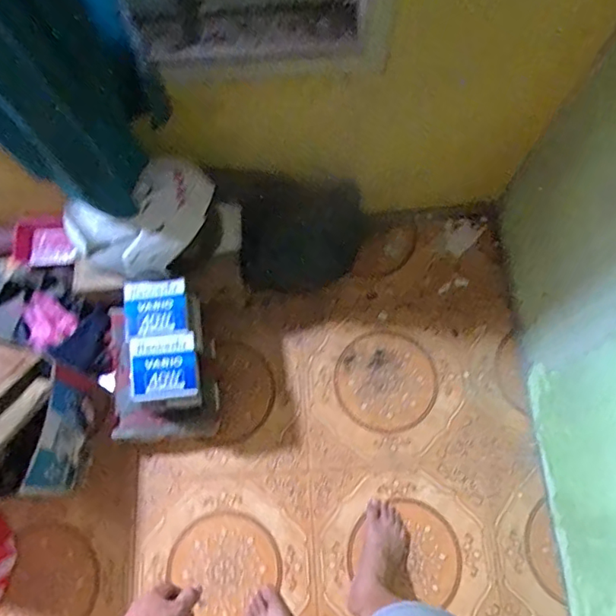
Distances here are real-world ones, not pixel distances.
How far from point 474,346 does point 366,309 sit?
0.28 meters

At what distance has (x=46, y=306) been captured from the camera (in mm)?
1300

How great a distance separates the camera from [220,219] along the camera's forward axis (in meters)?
1.20

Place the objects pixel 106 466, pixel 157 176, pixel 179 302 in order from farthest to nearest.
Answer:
pixel 106 466, pixel 179 302, pixel 157 176

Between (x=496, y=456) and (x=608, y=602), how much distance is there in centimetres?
34.3

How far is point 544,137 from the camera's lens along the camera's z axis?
129.9 centimetres

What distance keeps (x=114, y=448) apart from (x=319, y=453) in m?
0.46

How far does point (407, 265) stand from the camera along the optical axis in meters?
1.41

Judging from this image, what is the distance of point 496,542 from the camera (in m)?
1.20

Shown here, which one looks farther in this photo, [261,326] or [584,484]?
[261,326]

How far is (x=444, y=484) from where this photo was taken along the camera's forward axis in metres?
1.23

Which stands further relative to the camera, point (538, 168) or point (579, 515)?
point (538, 168)

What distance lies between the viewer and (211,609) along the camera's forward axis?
1.15 metres

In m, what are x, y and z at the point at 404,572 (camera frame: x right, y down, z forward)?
(0.209, 0.570, 1.156)

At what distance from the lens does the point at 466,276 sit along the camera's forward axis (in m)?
1.40

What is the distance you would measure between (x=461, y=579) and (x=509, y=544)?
135mm

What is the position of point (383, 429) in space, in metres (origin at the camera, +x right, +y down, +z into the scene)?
(0.180, 0.288, 1.273)

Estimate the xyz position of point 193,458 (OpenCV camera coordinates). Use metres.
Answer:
(-0.265, 0.348, 1.243)

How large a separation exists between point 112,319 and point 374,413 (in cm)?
66.0

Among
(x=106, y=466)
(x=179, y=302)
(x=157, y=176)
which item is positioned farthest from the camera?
(x=106, y=466)

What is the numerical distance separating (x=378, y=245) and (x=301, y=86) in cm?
45.5

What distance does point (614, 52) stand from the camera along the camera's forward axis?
119.5 cm

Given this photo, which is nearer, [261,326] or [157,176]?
[157,176]
